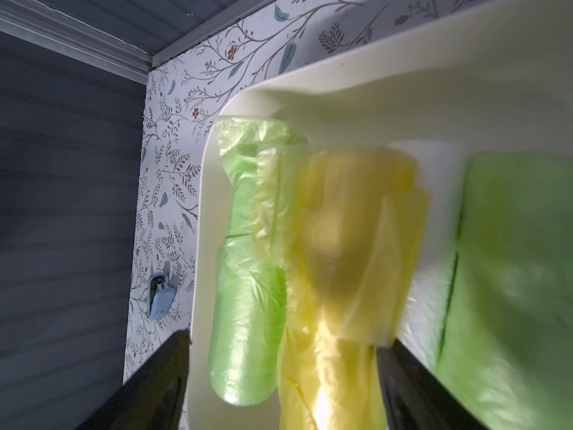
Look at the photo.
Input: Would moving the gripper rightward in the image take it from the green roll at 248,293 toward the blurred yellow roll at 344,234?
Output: Yes.
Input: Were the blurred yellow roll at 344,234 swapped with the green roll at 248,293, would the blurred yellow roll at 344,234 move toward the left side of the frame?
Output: Yes.
